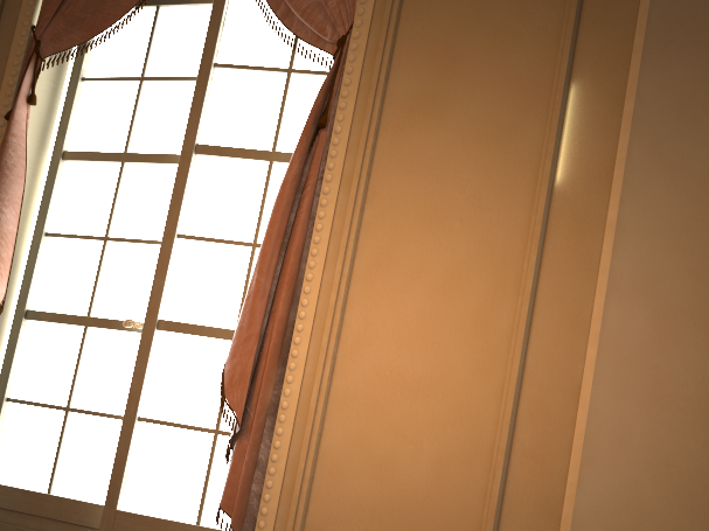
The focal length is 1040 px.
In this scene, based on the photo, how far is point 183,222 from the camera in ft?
11.6

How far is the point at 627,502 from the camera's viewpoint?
231cm

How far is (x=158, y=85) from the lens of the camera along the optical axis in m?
3.90

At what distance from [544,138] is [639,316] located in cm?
54

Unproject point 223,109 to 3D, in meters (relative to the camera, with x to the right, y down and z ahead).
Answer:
(-0.45, -0.53, 3.63)

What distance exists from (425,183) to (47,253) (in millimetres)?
1667

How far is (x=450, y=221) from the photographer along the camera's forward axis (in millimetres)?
2822

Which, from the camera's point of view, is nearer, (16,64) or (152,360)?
(152,360)

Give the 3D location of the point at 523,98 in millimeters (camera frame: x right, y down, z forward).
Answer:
(446, -436, 2762)

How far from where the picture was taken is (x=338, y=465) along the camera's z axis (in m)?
2.83

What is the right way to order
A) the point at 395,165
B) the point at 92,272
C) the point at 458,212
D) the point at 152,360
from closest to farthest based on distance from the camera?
the point at 458,212 < the point at 395,165 < the point at 152,360 < the point at 92,272

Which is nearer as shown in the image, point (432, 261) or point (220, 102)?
point (432, 261)

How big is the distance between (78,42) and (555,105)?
1940mm

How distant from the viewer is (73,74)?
406cm

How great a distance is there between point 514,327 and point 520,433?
0.27 m

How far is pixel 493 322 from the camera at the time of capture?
2607 mm

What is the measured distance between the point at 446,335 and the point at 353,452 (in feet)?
1.38

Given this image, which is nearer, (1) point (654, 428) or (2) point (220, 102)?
(1) point (654, 428)

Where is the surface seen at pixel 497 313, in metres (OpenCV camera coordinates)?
(0.36, 0.12, 2.61)

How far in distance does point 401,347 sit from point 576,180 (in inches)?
25.7

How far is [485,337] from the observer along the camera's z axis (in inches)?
103

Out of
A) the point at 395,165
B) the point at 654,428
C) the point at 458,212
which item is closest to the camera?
the point at 654,428

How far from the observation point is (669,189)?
2.47 metres
